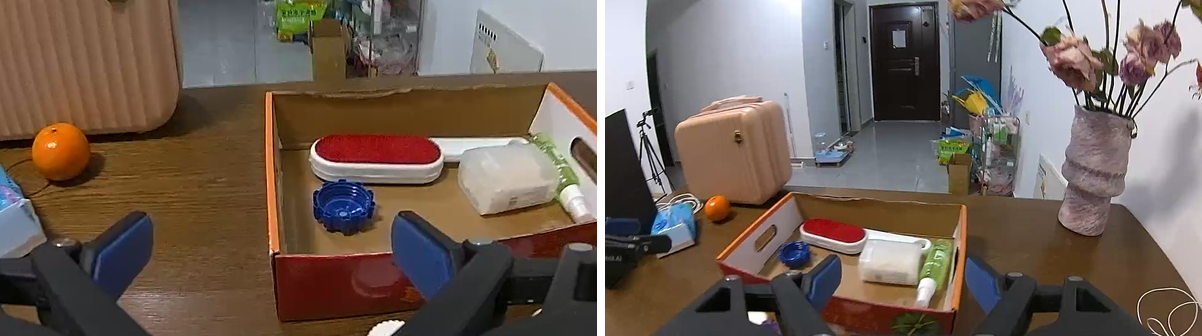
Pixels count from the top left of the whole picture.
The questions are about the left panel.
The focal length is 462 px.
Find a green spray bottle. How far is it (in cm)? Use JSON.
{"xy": [567, 177], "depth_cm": 37.8}
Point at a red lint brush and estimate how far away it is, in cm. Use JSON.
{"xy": [378, 157], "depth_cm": 42.8}
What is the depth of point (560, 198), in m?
0.372
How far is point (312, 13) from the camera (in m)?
2.779
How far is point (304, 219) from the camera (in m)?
0.397
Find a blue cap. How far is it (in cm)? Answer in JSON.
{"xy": [342, 206], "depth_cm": 38.3}
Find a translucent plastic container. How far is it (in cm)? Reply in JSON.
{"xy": [507, 177], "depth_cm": 37.2}
